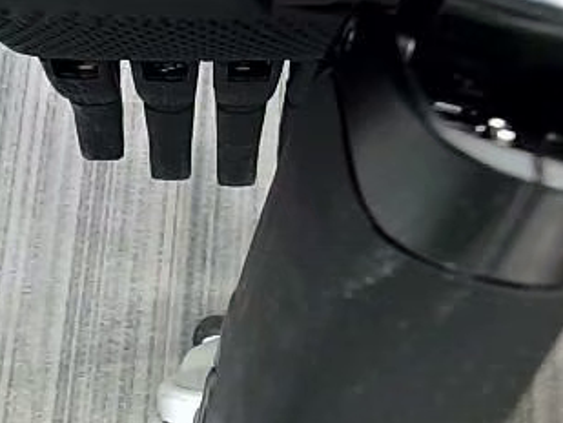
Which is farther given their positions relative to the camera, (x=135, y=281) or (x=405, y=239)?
(x=135, y=281)

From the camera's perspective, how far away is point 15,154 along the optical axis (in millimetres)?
601

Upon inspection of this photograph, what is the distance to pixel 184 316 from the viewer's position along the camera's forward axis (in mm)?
630

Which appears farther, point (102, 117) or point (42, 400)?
point (42, 400)

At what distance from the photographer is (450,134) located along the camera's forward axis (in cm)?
6.0

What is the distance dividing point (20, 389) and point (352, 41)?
62.8cm

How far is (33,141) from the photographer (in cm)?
60.7

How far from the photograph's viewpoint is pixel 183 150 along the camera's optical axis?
6.67 inches

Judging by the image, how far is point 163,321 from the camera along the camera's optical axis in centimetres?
62.5

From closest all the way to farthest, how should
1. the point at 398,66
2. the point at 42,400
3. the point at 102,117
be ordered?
the point at 398,66
the point at 102,117
the point at 42,400

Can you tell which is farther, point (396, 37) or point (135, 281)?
point (135, 281)

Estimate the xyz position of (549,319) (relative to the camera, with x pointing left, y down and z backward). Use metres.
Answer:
(-0.031, 0.012, -0.070)

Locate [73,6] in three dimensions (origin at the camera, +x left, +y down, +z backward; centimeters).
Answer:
(2.5, -2.5, -6.3)

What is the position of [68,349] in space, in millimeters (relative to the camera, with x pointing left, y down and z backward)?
(233, 149, -600)

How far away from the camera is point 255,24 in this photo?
75mm

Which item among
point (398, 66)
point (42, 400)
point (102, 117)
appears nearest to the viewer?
point (398, 66)

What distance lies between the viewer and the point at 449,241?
0.06 m

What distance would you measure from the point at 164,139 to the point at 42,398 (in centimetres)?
52.9

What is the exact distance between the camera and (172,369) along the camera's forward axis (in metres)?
0.62

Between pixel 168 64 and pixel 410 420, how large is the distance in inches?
3.23

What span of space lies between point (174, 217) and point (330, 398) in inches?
22.34
